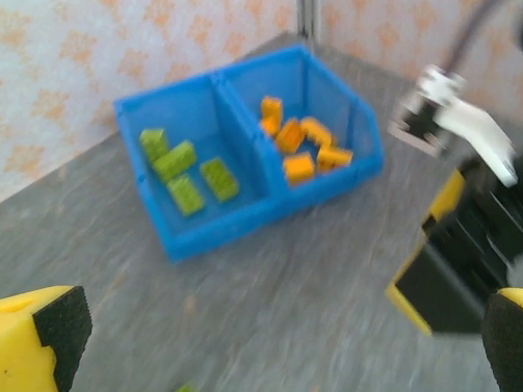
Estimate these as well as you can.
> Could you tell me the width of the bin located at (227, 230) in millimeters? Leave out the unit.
307
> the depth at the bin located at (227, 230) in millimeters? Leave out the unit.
495
